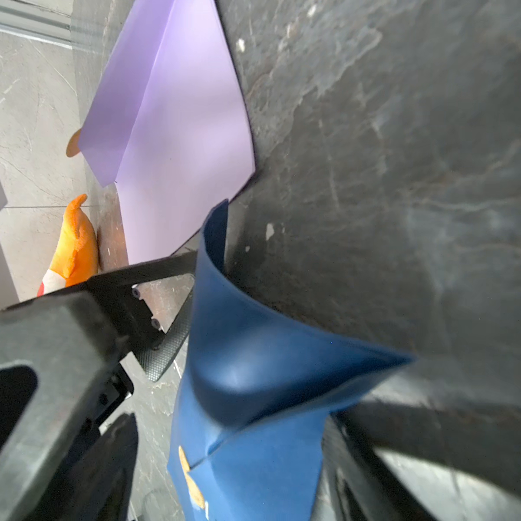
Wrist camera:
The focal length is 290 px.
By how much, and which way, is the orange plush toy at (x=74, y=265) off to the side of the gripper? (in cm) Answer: 23.0 centimetres left.
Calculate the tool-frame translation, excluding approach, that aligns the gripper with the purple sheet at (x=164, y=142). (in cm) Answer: 4.6 centimetres left; 6.8 centimetres up.
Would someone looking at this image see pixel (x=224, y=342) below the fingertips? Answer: No.
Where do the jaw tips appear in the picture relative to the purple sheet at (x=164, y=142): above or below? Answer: Below.
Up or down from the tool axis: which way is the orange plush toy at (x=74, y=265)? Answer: Down.
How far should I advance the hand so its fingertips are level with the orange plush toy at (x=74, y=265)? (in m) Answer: About 0.304 metres.
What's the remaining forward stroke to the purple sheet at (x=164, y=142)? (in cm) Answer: About 13.5 centimetres.
